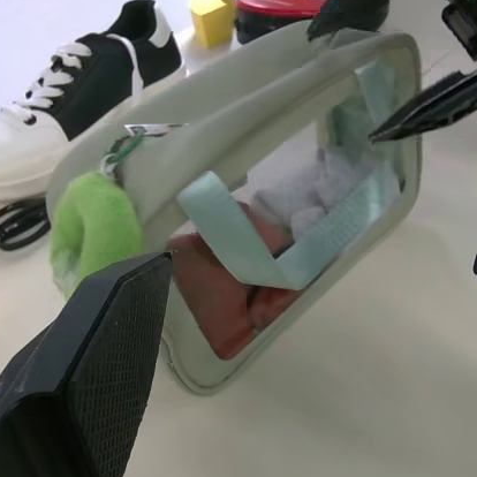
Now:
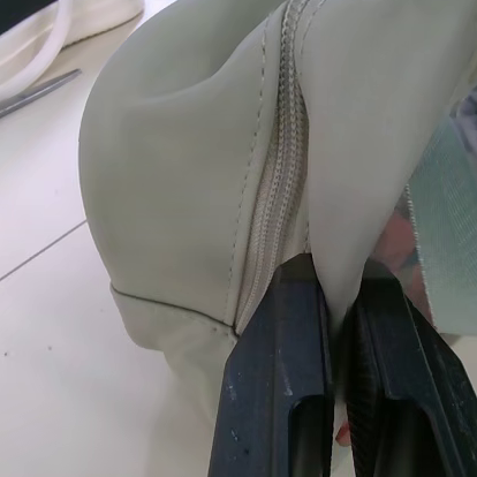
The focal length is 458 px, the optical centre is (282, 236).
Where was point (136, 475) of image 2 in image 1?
[202, 455]
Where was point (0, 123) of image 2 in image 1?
hidden
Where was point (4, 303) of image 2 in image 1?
hidden
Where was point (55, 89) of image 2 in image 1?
hidden
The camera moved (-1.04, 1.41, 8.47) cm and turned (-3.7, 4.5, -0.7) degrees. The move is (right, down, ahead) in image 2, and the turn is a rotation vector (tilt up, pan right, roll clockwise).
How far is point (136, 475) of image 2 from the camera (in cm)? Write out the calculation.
In image 1: (202, 455)
Lens distortion: small
Without the rotation = (202, 455) rotated by (3.7, -4.5, 0.7) degrees = (165, 422)
Parallax in y = 422 - 475 = -53 px
Pixels from centre = 422 - 236 = 186 px
Depth = (focal length * move down - pixels from centre * move ahead) / parallax = (458 * 1.41 - 186 * 8.47) / (-53) = (645.78 - 1575.42) / (-53) = -929.64 / (-53) = 17.5 cm
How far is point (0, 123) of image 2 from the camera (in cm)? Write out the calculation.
In image 1: hidden, so can't triangulate
Depth: about 34.0 cm
